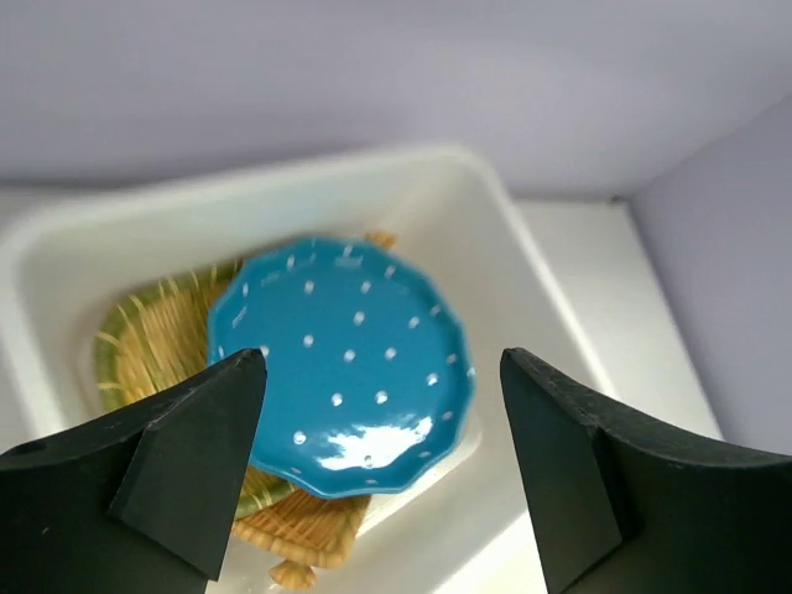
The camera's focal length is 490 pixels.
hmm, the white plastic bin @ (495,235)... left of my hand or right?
right
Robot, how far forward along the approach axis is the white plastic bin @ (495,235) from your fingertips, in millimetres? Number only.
214
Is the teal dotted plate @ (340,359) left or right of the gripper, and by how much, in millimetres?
left by 36
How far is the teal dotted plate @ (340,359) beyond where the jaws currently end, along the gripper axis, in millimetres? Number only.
106
